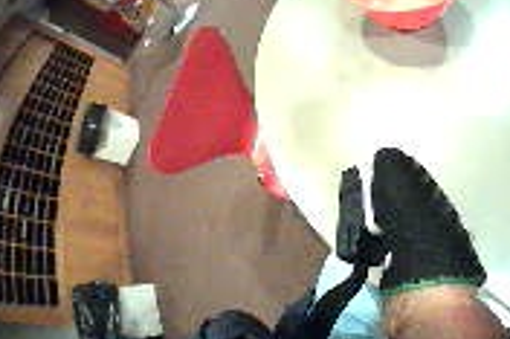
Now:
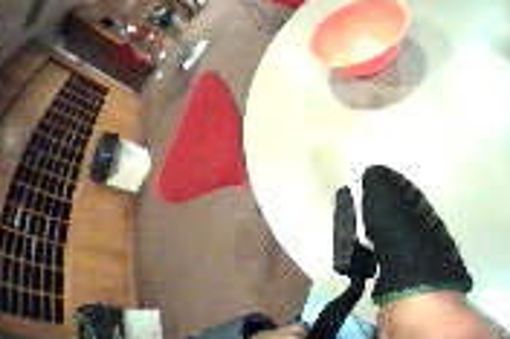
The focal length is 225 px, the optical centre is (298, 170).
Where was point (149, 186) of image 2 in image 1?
[139, 157]
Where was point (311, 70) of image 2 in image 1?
[336, 25]
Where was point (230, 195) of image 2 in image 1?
[227, 164]
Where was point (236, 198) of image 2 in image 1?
[234, 167]
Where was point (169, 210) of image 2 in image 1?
[162, 181]
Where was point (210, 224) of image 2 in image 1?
[204, 195]
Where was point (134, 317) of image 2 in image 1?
[130, 293]
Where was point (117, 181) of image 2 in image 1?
[106, 153]
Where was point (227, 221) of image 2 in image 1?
[224, 192]
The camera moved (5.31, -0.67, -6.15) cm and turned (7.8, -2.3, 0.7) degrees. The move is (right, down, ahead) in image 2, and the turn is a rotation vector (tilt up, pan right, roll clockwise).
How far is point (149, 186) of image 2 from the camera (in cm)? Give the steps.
Same point in image 1: (139, 157)
Lens distortion: too large to triangulate
Depth by eye ≈ 245.3 cm
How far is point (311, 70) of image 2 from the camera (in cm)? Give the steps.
Same point in image 1: (336, 25)
Lens distortion: too large to triangulate
Depth by eye ≈ 43.0 cm
